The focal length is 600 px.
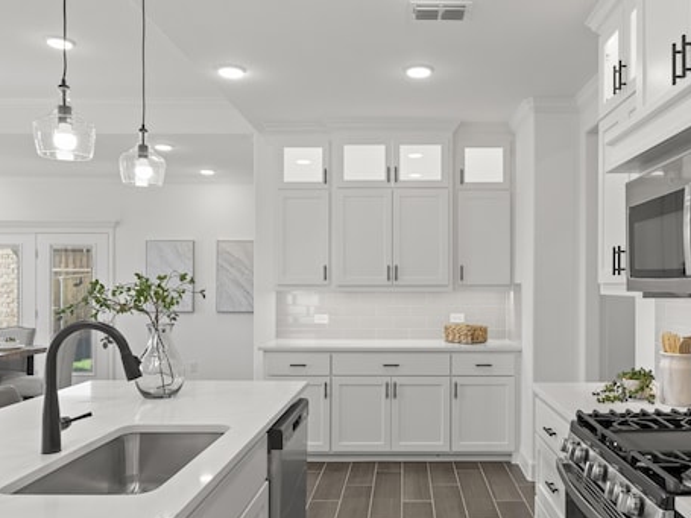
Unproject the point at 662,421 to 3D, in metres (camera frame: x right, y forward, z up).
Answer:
(1.04, 1.89, -0.53)

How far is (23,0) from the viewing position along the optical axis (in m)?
3.28

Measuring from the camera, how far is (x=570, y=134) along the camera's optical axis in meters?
4.02

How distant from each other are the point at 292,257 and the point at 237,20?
2204 mm

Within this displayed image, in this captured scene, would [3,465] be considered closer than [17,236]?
Yes

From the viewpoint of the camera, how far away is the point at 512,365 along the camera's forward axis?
4.38 meters

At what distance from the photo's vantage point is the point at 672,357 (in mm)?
2195

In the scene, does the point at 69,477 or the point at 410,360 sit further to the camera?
the point at 410,360

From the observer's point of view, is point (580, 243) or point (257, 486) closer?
point (257, 486)

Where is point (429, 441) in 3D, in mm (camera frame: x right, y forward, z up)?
(622, 4424, -1351)

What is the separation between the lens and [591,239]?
12.7 ft

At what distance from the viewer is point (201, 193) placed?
24.2 feet

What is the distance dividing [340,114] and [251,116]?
661mm

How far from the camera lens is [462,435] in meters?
4.41

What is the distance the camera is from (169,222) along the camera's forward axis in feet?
24.3

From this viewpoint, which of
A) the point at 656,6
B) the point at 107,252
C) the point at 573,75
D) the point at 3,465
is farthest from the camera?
the point at 107,252

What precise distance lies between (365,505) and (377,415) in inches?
34.7

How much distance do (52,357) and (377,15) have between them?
1984mm

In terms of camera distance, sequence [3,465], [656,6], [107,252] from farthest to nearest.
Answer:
[107,252]
[656,6]
[3,465]

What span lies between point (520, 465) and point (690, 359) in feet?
7.78

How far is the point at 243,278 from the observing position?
7304 millimetres

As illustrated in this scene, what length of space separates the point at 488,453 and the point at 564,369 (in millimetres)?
910

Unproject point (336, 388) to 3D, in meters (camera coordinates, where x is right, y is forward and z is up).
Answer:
(-0.06, 4.49, -0.96)
